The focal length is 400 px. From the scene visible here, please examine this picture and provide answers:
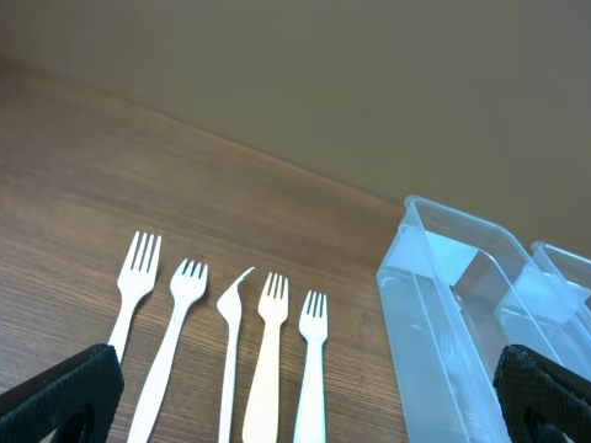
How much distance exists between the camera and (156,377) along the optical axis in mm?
265

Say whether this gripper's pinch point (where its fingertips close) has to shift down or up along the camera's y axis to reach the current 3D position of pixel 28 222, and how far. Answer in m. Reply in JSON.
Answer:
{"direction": "up", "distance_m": 0.033}

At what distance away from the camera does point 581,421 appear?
0.065m

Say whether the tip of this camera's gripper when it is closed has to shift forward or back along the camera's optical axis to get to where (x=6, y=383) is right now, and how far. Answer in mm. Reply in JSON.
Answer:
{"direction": "forward", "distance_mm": 138}

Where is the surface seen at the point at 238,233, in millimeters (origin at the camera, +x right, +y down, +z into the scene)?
(-60, 12, 429)

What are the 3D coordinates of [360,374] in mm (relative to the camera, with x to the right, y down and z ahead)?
(53, 126, 326)

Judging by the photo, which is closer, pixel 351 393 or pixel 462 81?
pixel 351 393

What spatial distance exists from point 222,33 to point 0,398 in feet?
1.829

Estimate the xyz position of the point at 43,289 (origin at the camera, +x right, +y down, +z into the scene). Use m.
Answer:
(-0.180, 0.049, 0.292)

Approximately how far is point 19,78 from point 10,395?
2.033ft

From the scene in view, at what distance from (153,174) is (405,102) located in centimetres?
35.1

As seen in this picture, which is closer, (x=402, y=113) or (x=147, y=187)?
(x=147, y=187)

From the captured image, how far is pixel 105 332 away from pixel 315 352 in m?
0.157

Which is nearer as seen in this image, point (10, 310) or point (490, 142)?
point (10, 310)

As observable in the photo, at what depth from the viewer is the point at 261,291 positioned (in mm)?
369

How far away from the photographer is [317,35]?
53.0 cm

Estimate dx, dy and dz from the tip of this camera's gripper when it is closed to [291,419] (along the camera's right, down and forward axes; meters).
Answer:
(-0.006, 0.101, 0.177)

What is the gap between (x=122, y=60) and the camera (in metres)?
0.584

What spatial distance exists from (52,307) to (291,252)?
0.225 metres

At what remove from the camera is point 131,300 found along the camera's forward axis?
307mm

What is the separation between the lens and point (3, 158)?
0.398 metres

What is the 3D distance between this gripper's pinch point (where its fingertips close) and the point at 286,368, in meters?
0.226

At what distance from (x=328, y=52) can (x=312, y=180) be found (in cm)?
18.0

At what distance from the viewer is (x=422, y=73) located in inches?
21.10

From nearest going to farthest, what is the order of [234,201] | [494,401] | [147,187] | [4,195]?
1. [494,401]
2. [4,195]
3. [147,187]
4. [234,201]

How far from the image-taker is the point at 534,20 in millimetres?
485

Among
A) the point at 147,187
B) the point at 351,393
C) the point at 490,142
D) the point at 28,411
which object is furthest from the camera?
the point at 490,142
